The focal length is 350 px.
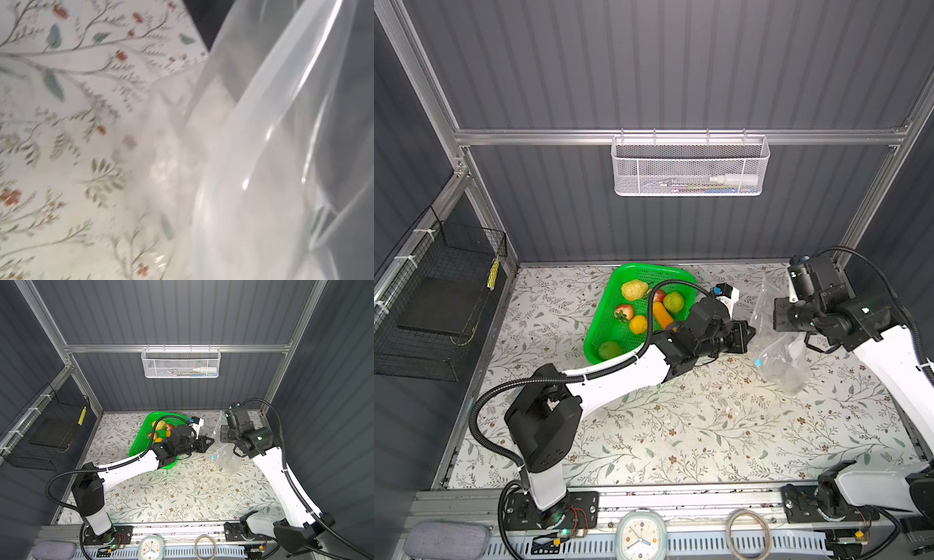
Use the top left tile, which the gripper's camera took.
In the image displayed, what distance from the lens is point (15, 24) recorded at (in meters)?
0.360

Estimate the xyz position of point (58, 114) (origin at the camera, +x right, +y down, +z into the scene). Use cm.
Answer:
(-11.8, -2.1, 34.7)

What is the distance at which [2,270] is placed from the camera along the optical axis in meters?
0.266

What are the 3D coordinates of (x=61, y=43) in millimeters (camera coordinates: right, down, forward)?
(-127, -91, 384)

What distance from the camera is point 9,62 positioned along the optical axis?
340 mm

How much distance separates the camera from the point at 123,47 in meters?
0.438

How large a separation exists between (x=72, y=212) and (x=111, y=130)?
0.306ft

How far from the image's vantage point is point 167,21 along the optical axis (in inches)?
20.17

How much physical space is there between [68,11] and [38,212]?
0.217m

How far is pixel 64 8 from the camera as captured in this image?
1.336 ft

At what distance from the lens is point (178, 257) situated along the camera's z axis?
36.1 cm

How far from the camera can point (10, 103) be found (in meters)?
0.323

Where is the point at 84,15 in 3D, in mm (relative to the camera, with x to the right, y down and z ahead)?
(-113, -131, 420)

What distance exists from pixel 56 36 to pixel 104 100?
0.250 ft

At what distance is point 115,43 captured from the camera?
17.01 inches
